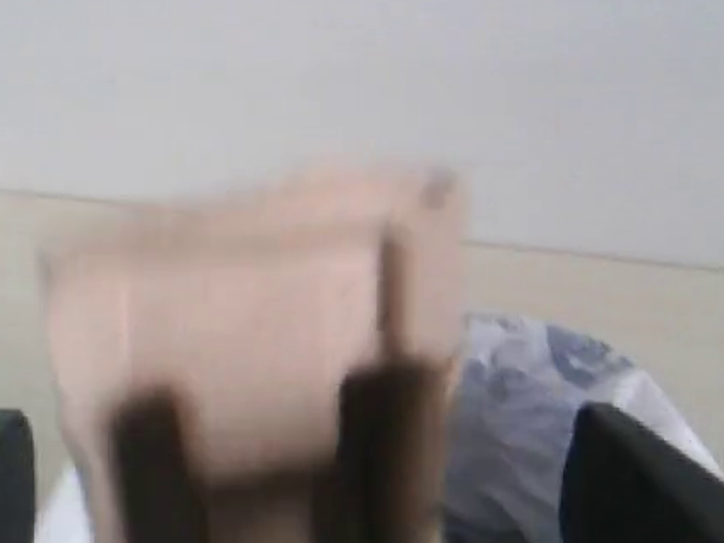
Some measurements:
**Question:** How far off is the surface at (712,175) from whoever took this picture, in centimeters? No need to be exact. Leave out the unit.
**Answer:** 51

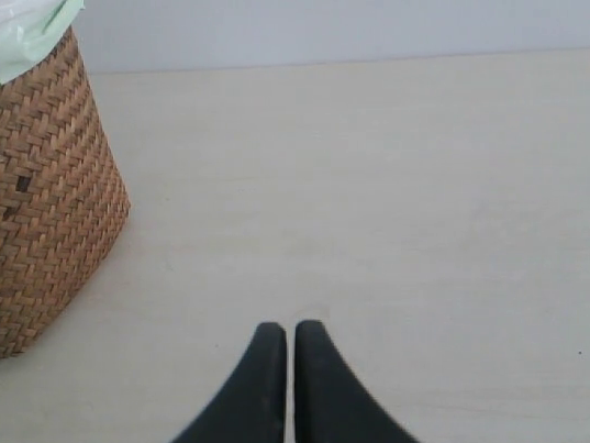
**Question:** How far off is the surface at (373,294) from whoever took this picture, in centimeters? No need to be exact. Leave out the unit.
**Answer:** 36

